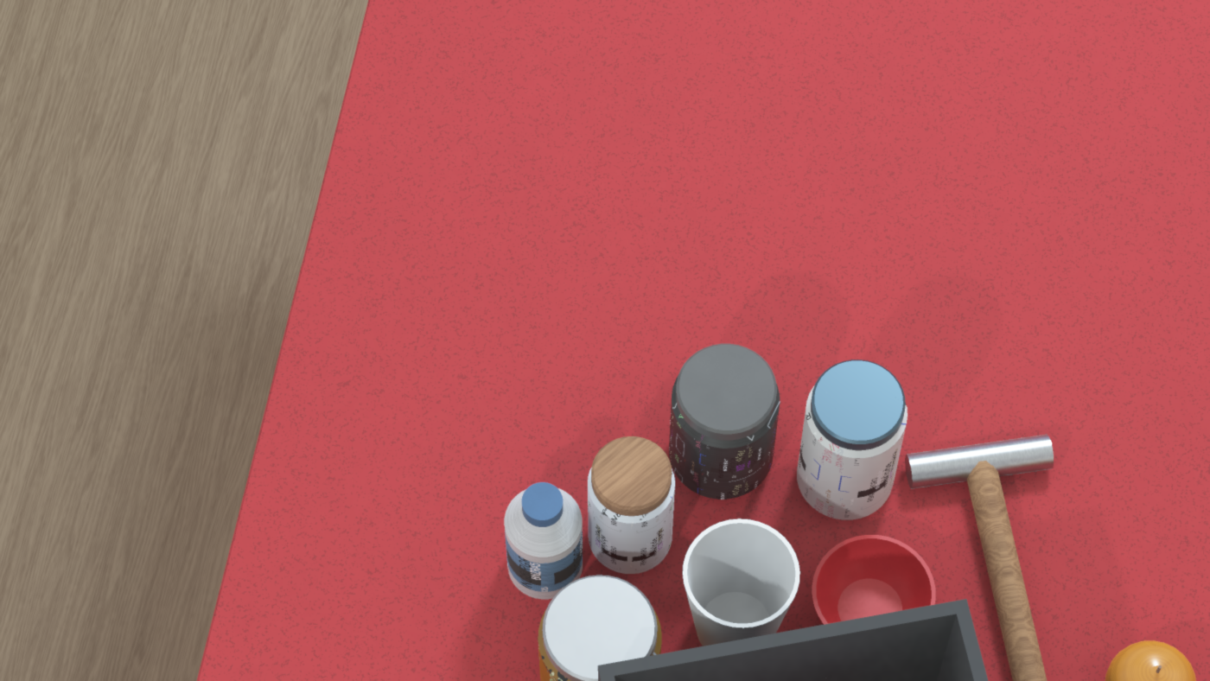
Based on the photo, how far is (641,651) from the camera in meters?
2.098

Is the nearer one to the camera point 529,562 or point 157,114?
point 529,562

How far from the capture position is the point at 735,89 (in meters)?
2.423

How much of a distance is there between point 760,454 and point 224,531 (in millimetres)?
1014

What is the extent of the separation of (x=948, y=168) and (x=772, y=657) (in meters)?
0.526

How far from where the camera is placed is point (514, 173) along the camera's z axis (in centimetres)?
238.7

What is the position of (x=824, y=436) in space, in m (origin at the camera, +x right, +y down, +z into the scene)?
(0.160, 0.070, 2.146)

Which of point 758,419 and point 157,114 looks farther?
point 157,114

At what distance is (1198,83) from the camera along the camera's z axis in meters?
2.426

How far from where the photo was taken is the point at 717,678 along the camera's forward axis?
2.060 meters

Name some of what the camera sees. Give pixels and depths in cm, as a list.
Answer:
- cup (739, 581): 220.5 cm
- hammer (995, 529): 222.0 cm

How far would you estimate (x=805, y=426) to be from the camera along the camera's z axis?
7.124 ft

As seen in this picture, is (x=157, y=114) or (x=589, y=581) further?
(x=157, y=114)

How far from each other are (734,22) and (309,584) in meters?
0.602

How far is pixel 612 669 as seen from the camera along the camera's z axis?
79.37 inches

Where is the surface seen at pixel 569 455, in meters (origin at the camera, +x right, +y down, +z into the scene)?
(-0.027, 0.088, 2.275)

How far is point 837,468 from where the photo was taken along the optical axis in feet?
7.104

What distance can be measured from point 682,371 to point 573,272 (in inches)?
8.10
